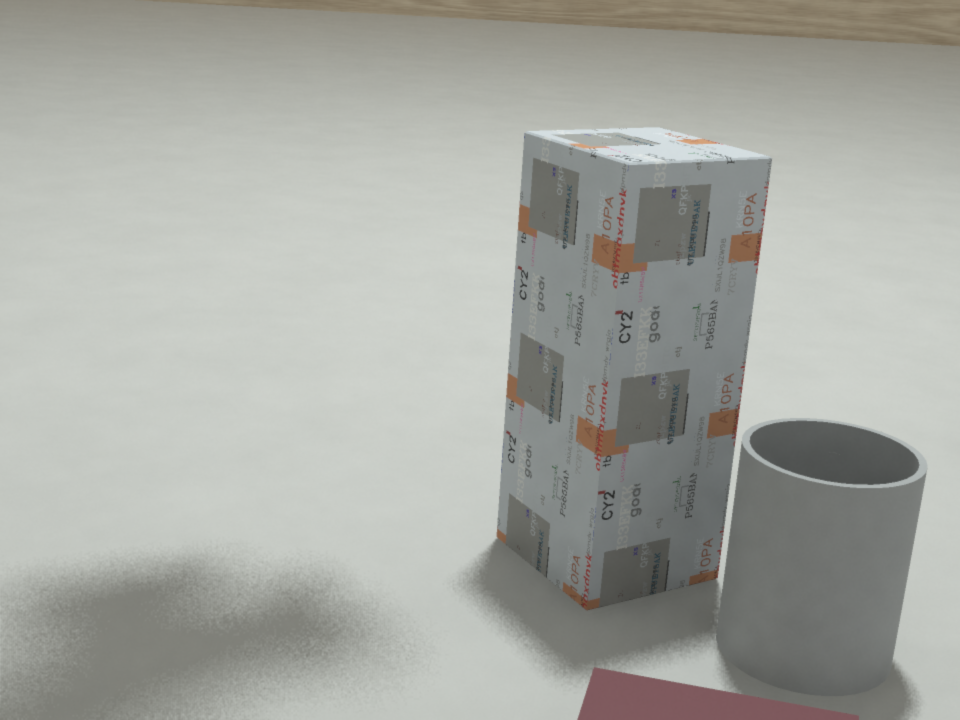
(1) Judging from the image, how far is the spot at (245,128) from the spot at (610,583)? Answer in millimetres. A rough figure will do. Answer in JSON.
Solution: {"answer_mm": 1265}
(2) Next, the distance between the mug seen at (819,554) and the box seen at (627,356). Answer in millimetres. A rough figure will do. Answer in JSON.
Solution: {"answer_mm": 106}
(3) I want to know how far the box seen at (627,356) is from the camera. Answer in millimetres. A rough figure will do. Answer in JSON.
Solution: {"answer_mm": 523}
(4) Need to know the nearer one: the mug seen at (819,554) or the spot at (719,565). Answer in JSON.
Solution: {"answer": "mug seen at (819,554)"}
(5) Of the spot at (822,434) and the spot at (245,128), which sits deeper in the scene? Answer in JSON.
Solution: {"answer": "spot at (245,128)"}
(6) Can you estimate how far the spot at (822,434) is from the spot at (563,366)? Answer in millimetres. A rough figure will do. Answer in JSON.
Solution: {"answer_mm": 110}
(7) What is the distance between the spot at (681,662) and the spot at (719,565), measured point to point? Answer in millimetres. A rough figure will do. Answer in JSON.
Solution: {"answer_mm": 91}
